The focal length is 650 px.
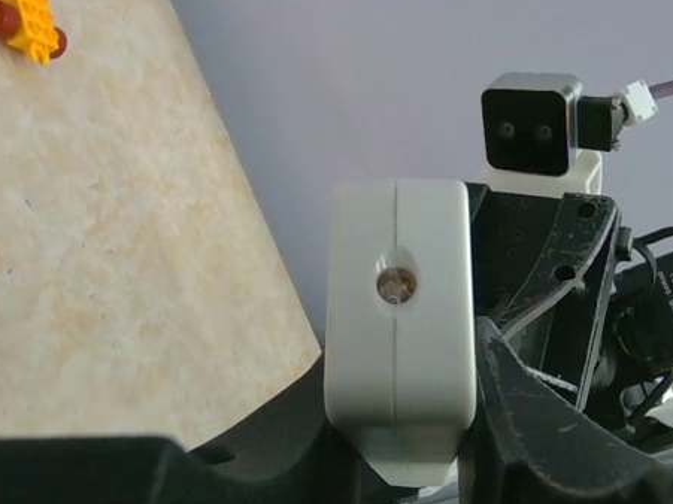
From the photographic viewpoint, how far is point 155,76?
28.53 inches

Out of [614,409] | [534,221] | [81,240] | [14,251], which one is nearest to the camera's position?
[534,221]

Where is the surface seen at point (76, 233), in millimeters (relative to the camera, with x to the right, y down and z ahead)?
(-201, -15, 534)

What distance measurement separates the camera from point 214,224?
0.738 meters

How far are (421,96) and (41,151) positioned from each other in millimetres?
466

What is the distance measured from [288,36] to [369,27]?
0.107m

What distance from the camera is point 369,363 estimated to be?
0.273 feet

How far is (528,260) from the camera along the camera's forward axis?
0.260 m

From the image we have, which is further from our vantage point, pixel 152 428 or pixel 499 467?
pixel 152 428

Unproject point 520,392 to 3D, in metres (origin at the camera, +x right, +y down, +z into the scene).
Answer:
(0.028, 0.022, 0.096)

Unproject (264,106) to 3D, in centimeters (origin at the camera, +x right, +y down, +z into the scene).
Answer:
(-9.3, -19.4, 87.8)

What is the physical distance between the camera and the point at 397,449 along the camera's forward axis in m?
0.100

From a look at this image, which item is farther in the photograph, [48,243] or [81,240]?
[81,240]

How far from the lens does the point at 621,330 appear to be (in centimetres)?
30.8

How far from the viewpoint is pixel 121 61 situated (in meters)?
0.672

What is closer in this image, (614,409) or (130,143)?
(614,409)

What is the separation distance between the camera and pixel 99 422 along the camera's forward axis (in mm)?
489

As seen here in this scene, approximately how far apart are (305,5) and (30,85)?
0.402m

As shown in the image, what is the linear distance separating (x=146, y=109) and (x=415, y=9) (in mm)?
351

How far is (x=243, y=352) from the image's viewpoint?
0.705 m

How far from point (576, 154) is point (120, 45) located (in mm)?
542

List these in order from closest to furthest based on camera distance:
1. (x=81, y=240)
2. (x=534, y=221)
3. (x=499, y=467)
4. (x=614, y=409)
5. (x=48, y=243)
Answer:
(x=499, y=467) < (x=534, y=221) < (x=614, y=409) < (x=48, y=243) < (x=81, y=240)

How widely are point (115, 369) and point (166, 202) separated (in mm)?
198
